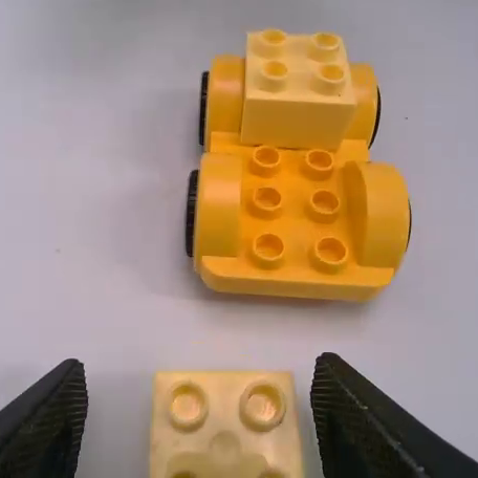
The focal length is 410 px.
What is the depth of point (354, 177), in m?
0.114
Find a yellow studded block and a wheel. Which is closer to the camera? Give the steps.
Yellow studded block: at (223, 425), depth ≈ 8.6 cm
Wheel: at (191, 205), depth ≈ 11.3 cm
Compare the depths: 8.6 < 11.3
Closer to the camera: yellow studded block
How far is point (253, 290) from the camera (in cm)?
11.3
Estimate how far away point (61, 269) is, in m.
0.130
